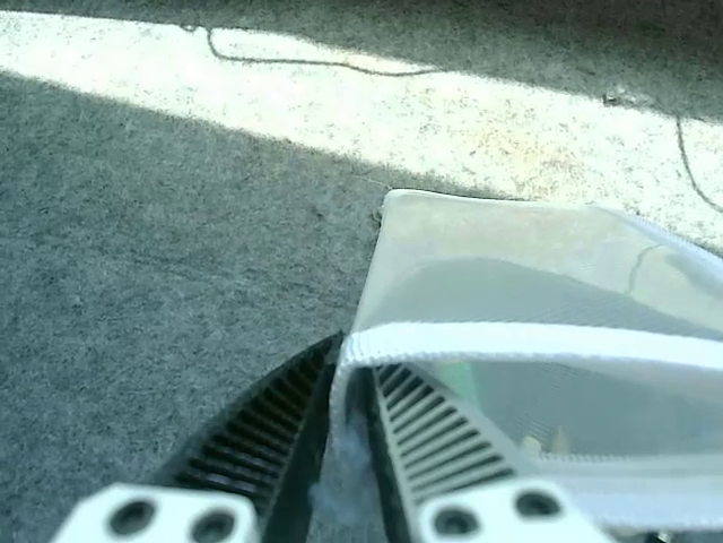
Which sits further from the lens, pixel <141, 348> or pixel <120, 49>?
pixel <120, 49>
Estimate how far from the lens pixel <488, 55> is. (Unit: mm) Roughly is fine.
338 mm
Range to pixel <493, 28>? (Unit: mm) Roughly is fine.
344 mm
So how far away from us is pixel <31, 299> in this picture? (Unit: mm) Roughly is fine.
286 mm
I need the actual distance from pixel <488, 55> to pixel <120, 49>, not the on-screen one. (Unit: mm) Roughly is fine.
241 mm
